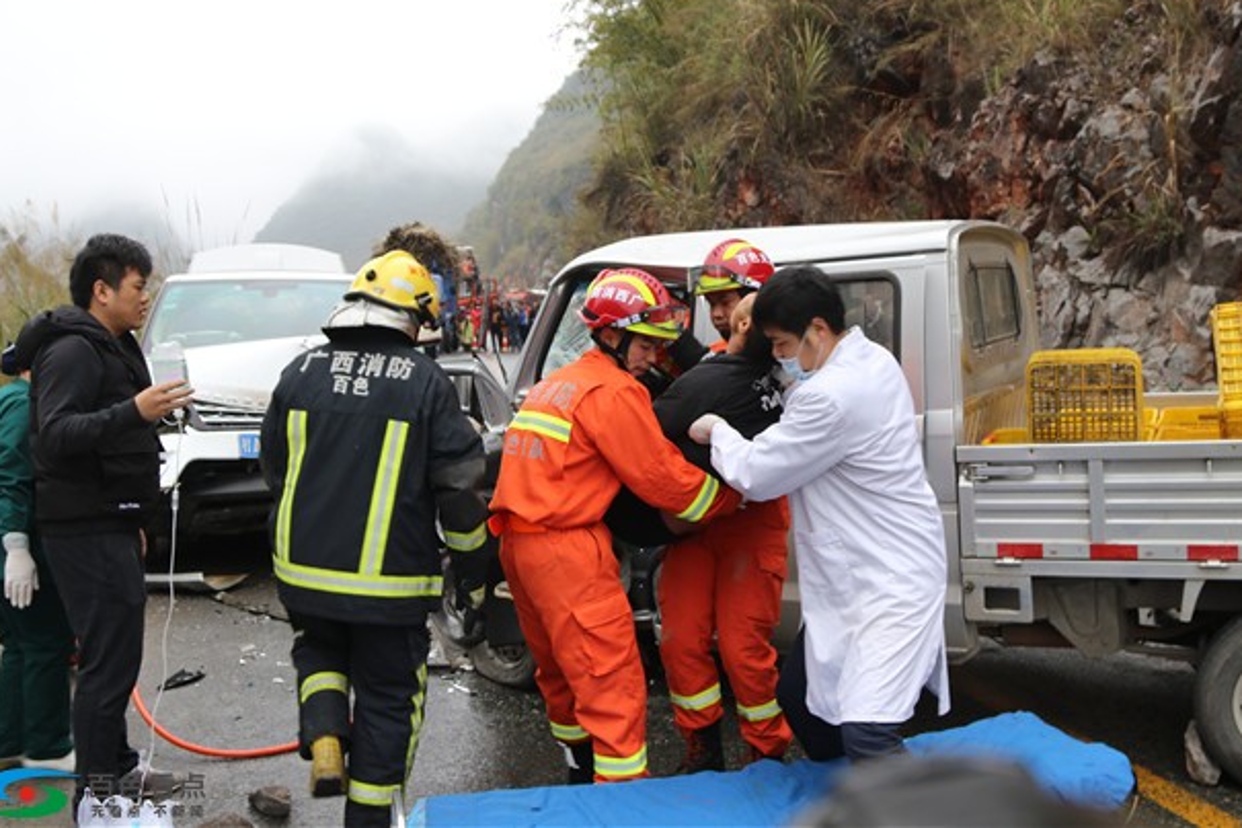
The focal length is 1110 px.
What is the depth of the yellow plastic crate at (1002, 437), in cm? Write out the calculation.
Opposite edges: (982, 439), (1028, 437)
Physical size: about 19.0 cm
Apparent size = sqrt((1028 - 982)^2 + (439 - 437)^2) = 46 px
Depth = focal length * physical size / apparent size = 1110 * 19.0 / 46 = 458.5 cm
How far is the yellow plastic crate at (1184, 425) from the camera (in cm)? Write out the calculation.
Opposite edges: (1146, 425), (1220, 422)
Physical size: about 32.1 cm
Apparent size = sqrt((1220 - 1146)^2 + (425 - 422)^2) = 74 px
Depth = focal length * physical size / apparent size = 1110 * 32.1 / 74 = 481.5 cm
